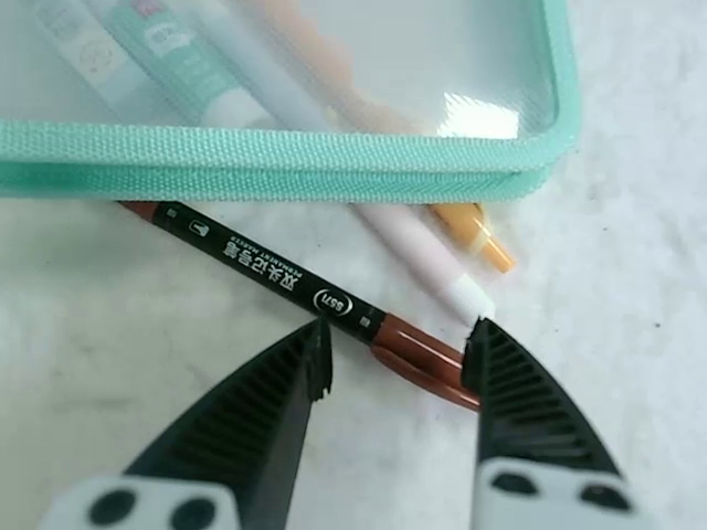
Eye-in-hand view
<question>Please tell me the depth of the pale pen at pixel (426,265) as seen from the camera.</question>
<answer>Along the camera's viewing axis, the pale pen at pixel (426,265) is 0.150 m out.</answer>
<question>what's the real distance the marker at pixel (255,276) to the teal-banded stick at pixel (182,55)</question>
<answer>Going straight from the marker at pixel (255,276) to the teal-banded stick at pixel (182,55) covers 0.073 m.</answer>
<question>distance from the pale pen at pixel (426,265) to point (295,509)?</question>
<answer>The real-world distance between the pale pen at pixel (426,265) and point (295,509) is approximately 0.078 m.</answer>
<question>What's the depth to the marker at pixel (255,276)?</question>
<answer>In this image, the depth of the marker at pixel (255,276) is roughly 0.147 m.</answer>
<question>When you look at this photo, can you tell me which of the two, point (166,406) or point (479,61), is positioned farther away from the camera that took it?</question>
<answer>Of the pair point (166,406) and point (479,61), the one farther out is point (479,61).</answer>
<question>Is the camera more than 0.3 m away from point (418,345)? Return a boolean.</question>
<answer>false</answer>
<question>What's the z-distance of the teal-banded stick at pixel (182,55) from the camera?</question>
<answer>Seen from the camera, the teal-banded stick at pixel (182,55) lies at a depth of 0.155 m.</answer>
